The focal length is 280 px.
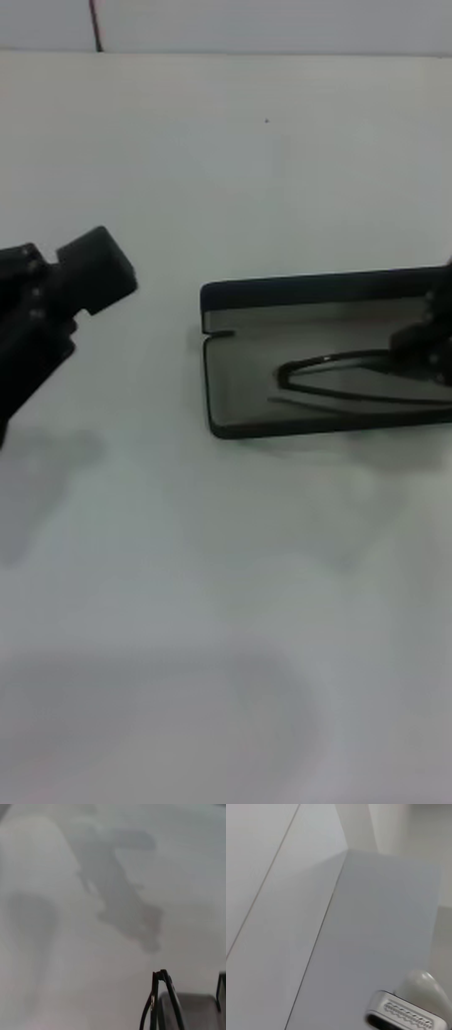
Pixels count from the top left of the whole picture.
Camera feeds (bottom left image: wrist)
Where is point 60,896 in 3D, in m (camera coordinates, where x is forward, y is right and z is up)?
(0.382, -0.069, 0.027)

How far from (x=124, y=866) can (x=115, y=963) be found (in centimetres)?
17.7

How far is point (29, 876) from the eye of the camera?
0.39 m

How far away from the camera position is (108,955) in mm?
339

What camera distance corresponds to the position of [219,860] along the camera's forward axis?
522mm

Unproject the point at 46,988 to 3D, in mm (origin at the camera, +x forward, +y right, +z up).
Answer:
(300, -69, -75)

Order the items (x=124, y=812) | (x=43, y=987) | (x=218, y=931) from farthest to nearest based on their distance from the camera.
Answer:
(x=124, y=812) → (x=218, y=931) → (x=43, y=987)

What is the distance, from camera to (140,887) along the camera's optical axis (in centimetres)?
42.7

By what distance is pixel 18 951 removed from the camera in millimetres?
320

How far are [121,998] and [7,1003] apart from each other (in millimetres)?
116

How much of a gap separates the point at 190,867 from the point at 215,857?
0.241 feet

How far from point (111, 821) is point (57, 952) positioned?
292 mm

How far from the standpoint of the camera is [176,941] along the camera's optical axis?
1.229 ft

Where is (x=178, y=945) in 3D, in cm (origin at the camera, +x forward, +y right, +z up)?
(37.2, 8.6, -3.7)

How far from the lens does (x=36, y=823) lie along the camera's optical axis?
462mm

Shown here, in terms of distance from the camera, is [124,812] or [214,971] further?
[124,812]

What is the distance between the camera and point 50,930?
34.4 cm

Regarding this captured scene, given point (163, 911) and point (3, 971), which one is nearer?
point (3, 971)

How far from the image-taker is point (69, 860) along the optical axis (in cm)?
42.9

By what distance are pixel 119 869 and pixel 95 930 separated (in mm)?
129

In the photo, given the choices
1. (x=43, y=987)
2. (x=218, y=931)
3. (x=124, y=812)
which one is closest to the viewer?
(x=43, y=987)

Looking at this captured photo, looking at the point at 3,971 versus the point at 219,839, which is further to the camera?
the point at 219,839

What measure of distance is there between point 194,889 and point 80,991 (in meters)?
0.25
